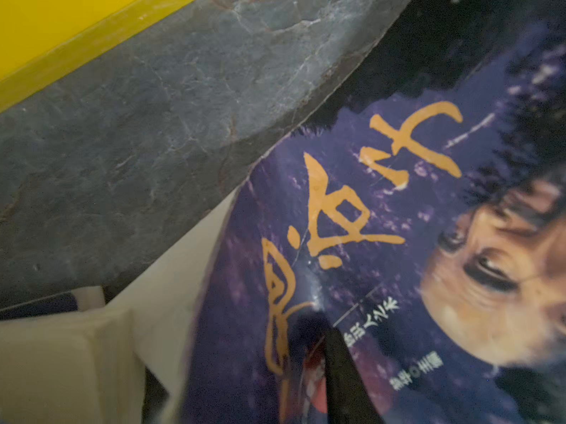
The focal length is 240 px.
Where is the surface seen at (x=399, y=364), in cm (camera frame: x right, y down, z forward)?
(4.2, 5.2, 8.3)

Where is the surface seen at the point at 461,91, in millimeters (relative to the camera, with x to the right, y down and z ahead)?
(58, -37, 73)

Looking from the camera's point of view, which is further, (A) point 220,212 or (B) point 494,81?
(A) point 220,212

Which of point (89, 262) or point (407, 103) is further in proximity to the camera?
point (89, 262)

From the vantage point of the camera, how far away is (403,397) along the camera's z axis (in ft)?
0.268

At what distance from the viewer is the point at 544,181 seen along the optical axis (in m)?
0.069

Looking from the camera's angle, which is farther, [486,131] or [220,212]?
[220,212]

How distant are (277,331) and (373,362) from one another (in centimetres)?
3.7

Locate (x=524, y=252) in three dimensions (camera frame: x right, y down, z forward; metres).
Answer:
(0.080, 0.013, 0.073)

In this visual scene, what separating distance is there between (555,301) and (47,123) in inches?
8.49

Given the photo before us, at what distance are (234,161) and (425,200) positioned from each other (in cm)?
8.3

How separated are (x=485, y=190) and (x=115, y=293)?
0.157 metres

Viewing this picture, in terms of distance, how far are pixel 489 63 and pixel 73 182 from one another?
0.564 ft

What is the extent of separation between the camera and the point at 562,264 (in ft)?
0.229

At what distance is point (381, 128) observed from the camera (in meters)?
0.085

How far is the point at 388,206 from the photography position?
0.085 m

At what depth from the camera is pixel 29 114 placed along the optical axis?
0.399ft

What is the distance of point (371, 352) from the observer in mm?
85

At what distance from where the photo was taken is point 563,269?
0.070 m

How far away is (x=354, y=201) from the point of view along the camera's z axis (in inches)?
3.48

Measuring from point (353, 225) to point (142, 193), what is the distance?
0.319 feet
